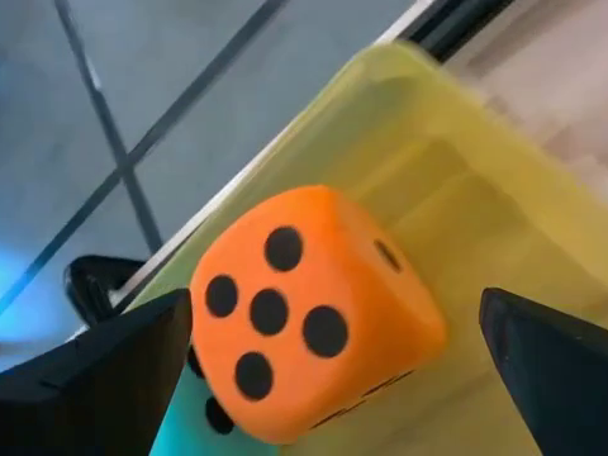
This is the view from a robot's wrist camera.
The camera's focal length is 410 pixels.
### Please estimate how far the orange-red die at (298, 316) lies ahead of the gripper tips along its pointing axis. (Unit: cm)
Only counting the approach direction, the orange-red die at (298, 316) is forward of the fingertip plane by 2.3cm.

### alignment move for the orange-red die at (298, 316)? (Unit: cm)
Aiming the tool tip at the orange-red die at (298, 316) without moving forward requires 1.1cm to the left and 1.8cm down.

